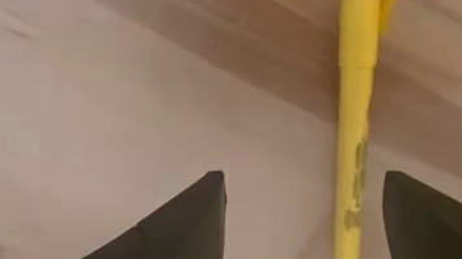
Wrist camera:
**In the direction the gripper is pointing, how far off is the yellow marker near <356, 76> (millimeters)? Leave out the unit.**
37

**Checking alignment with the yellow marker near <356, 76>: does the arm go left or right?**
right

